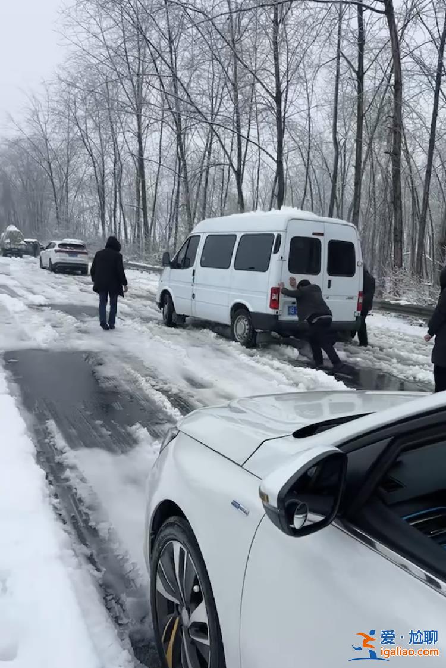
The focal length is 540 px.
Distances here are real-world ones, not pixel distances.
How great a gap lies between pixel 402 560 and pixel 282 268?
7.93 m

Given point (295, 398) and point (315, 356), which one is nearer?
point (295, 398)

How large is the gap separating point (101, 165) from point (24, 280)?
27.4m

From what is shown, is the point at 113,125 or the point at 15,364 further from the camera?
the point at 113,125

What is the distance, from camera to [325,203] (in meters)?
60.7

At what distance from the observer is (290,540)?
5.49 feet

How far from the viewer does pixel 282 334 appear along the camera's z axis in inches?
388

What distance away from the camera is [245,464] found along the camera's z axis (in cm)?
208

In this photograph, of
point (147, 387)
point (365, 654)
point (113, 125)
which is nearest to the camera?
point (365, 654)

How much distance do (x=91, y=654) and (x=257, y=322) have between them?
292 inches

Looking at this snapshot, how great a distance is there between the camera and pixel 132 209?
6656cm

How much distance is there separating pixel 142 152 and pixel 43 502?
32905mm

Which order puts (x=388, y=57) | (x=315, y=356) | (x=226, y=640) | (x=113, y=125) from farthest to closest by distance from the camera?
1. (x=113, y=125)
2. (x=388, y=57)
3. (x=315, y=356)
4. (x=226, y=640)

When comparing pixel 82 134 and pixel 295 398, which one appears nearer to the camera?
pixel 295 398

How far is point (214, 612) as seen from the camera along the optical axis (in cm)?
199

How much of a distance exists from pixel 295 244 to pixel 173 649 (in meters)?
7.68

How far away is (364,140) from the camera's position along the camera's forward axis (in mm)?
29438

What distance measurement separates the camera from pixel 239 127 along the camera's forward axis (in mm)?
24156

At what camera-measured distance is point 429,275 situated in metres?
25.1

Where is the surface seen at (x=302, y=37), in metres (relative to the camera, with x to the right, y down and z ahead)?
(2.70, -9.99, 18.38)

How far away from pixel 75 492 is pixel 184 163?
25428 mm

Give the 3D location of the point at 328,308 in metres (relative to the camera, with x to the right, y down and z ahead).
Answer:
(1.67, -0.40, 8.59)

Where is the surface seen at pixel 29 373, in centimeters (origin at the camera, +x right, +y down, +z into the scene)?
(-274, 56, 770)
